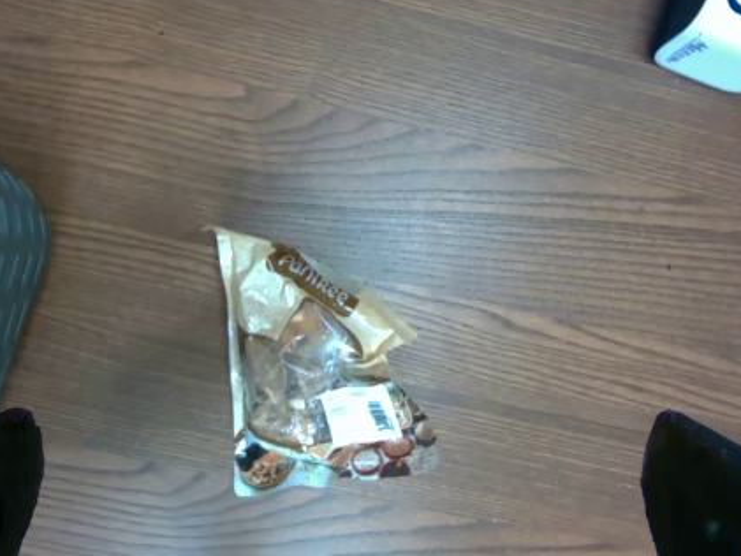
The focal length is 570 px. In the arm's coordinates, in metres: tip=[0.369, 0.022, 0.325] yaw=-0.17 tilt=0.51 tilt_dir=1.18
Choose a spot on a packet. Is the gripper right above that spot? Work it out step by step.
Packet: at (330, 424)
Where the gripper would land: (280, 303)
Gap right in the picture ≈ 0.038 m
Gap up in the picture ≈ -0.090 m
Picture right, in the arm's axes = (cos(yaw), sin(yaw)) = (cos(-0.17), sin(-0.17)) = (0.986, -0.169)
Picture up, in the arm's axes = (-sin(yaw), cos(yaw)) = (0.169, 0.986)
Move = gap right × picture right + gap up × picture up = 0.038 × (0.986, -0.169) + (-0.090) × (0.169, 0.986) = (0.022, -0.095) m
Goal = tip + move = (0.369, 0.022) + (0.022, -0.095) = (0.391, -0.073) m
Length of the move = √(0.022² + (-0.095)²) = 0.098 m
Lined up (within 0.02 m)? 0.098 ≥ 0.02, so no
